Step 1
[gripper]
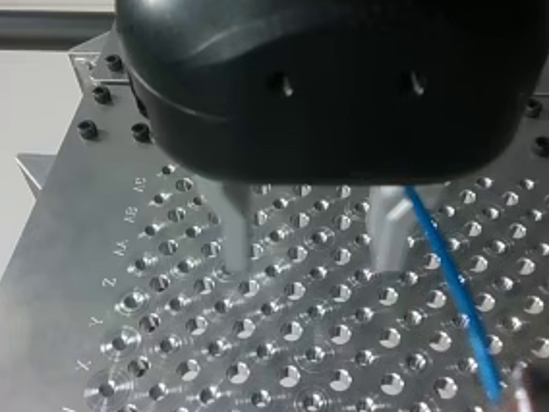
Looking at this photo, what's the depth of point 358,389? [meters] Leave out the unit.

0.225

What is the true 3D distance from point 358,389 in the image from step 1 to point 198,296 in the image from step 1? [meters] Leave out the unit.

0.079

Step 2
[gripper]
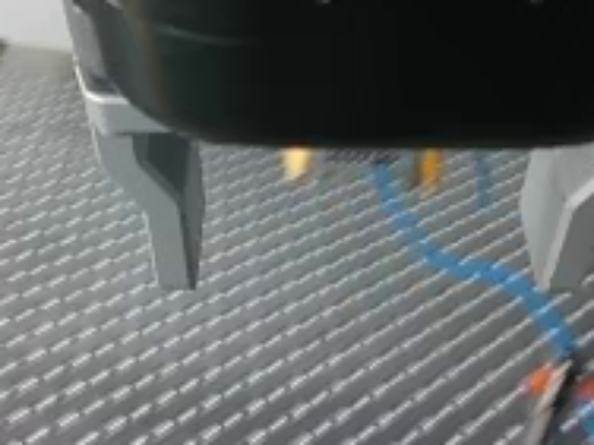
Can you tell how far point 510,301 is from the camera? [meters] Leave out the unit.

0.539

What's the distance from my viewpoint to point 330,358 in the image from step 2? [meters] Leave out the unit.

0.471

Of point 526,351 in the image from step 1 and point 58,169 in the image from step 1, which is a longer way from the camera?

point 58,169 in the image from step 1

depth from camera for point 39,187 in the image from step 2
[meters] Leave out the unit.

0.562

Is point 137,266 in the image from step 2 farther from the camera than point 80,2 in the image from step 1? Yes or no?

no

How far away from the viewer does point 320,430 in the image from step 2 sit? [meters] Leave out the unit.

0.427

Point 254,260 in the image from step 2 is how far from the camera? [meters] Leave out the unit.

0.533

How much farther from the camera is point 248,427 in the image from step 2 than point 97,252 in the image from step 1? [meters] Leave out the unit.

0.145

